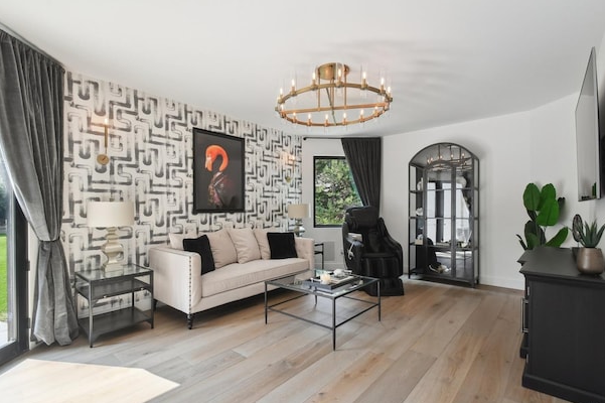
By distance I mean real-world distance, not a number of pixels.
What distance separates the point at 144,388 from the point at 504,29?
11.2ft

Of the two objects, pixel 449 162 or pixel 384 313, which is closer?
pixel 384 313

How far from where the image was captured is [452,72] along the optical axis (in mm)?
2871

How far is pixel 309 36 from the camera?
2280mm

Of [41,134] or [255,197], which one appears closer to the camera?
[41,134]

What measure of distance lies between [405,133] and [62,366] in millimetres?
5161

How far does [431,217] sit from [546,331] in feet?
9.42

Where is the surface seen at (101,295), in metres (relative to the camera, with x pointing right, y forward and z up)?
(-1.70, 2.63, -0.80)

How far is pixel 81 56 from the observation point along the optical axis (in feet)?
8.55

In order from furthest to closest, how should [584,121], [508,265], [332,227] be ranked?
[332,227] > [508,265] > [584,121]

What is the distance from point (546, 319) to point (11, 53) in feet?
13.3

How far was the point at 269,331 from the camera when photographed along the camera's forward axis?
9.35 ft

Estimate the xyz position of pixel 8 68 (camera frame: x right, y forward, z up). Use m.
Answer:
(-2.14, 2.29, 0.97)

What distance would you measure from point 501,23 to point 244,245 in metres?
3.29

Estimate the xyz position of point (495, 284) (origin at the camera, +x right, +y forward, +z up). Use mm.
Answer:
(2748, 4405, -1182)

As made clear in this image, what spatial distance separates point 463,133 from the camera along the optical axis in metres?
4.67

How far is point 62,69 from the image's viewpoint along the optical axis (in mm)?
2786

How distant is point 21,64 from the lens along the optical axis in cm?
236

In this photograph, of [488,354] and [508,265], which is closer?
[488,354]

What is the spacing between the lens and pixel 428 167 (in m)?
4.71

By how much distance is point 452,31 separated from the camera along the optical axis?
2206 mm

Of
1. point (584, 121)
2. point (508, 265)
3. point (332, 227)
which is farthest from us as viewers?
point (332, 227)

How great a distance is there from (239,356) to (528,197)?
144 inches
